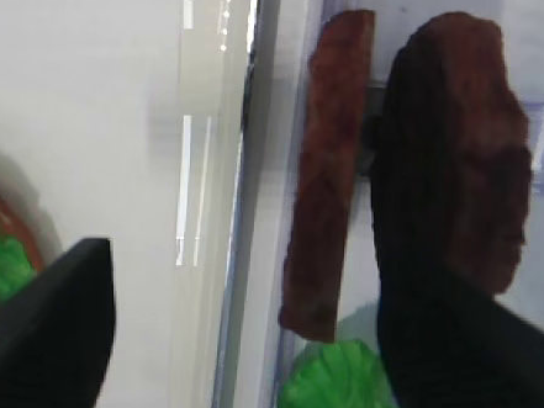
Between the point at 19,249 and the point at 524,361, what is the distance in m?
0.18

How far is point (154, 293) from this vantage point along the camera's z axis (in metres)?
0.24

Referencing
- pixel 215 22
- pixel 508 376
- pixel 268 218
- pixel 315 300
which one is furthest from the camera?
pixel 268 218

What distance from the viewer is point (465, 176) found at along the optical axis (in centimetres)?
13.0

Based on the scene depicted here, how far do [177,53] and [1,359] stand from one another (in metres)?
0.15

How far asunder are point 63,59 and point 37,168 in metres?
0.04

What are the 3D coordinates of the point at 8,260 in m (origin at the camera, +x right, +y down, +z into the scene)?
(-0.092, 0.020, 0.209)

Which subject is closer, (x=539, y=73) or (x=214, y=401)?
(x=539, y=73)

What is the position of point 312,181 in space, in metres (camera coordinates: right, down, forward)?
(0.009, -0.005, 0.134)

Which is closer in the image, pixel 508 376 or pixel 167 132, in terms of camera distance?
pixel 508 376

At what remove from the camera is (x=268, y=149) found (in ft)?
0.73

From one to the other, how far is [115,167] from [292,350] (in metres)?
0.10

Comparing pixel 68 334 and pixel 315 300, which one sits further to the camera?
pixel 315 300

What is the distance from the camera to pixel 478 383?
8.0 centimetres

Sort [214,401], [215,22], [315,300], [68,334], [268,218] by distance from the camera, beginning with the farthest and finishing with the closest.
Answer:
1. [214,401]
2. [268,218]
3. [215,22]
4. [315,300]
5. [68,334]

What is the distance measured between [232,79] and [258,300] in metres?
0.09

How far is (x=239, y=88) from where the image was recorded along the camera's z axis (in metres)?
0.21

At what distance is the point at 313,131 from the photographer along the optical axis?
0.14 m

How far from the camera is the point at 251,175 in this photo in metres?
0.23

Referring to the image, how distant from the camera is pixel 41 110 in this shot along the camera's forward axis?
0.21 metres

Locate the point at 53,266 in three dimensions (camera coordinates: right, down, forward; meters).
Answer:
(-0.037, 0.011, 0.103)

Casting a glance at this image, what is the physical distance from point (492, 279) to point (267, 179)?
0.11 meters

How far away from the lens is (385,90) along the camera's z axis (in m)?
0.21
